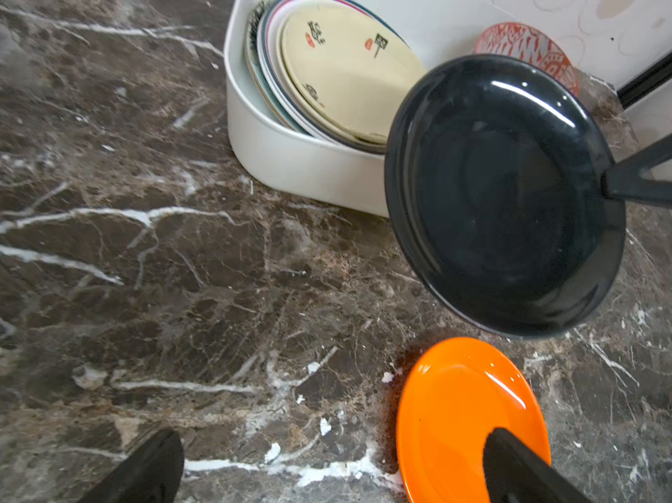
Q: Would swinging the camera left bring the glossy round black plate at (510,229) closer to the middle of the image?
A: no
Q: Suppose the right side of the image were blacked out. Would the part of the orange plate at (467,393) be hidden?
A: yes
Q: If a printed copy of the photo were rotated by 180 degrees twice, where would the red-white patterned bowl at (516,40) be, right or left?
A: right
